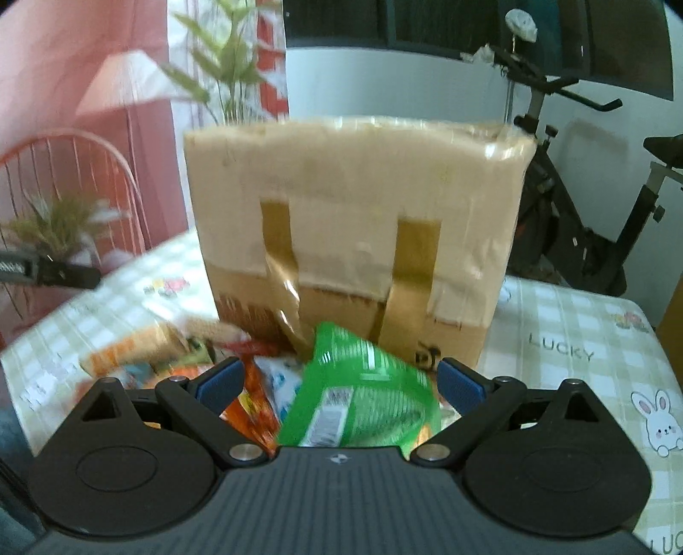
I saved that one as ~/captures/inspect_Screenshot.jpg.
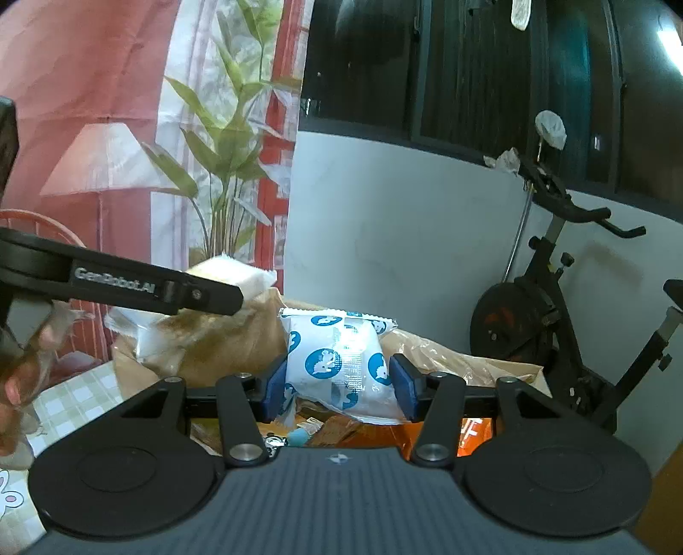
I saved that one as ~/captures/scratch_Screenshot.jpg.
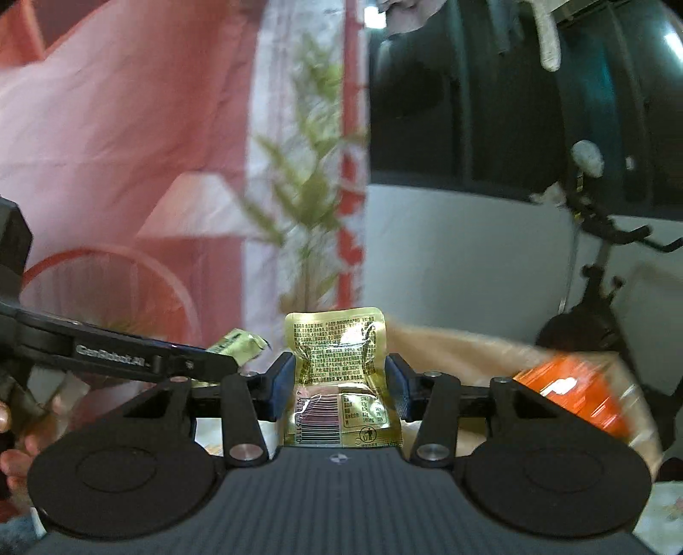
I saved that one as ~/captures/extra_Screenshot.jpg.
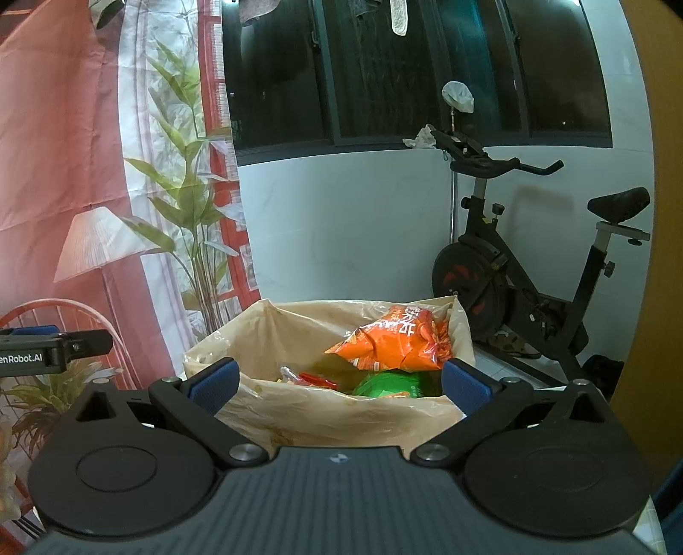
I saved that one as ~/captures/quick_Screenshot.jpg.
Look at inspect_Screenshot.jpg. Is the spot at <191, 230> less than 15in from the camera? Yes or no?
no
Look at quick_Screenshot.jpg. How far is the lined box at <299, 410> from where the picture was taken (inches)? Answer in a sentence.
The z-distance from the camera to the lined box at <299, 410> is 10.2in.
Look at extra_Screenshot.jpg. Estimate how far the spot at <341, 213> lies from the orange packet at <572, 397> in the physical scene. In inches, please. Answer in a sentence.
The distance from the orange packet at <572, 397> to the spot at <341, 213> is 27.1in.
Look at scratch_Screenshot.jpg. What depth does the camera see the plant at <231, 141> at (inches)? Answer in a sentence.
Relative to the camera, the plant at <231, 141> sits at a depth of 23.6in.
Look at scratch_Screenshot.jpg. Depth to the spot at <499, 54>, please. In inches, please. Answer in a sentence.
Along the camera's viewing axis, the spot at <499, 54> is 47.0in out.
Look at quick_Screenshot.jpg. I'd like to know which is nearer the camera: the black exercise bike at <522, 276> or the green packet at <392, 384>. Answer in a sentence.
In the comparison between the black exercise bike at <522, 276> and the green packet at <392, 384>, the closer to the camera is the green packet.
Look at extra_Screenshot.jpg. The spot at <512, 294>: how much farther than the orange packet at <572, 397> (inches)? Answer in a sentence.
Compared with the orange packet at <572, 397>, the spot at <512, 294> is farther from the lens by 43.0in.
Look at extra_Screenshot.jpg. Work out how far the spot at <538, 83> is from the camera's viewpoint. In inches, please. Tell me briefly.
The spot at <538, 83> appears at a camera distance of 49.7in.
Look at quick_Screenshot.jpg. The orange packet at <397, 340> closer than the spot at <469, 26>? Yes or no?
yes
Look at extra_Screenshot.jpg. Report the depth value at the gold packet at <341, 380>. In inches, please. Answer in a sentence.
Measured from the camera, the gold packet at <341, 380> is 5.1in away.
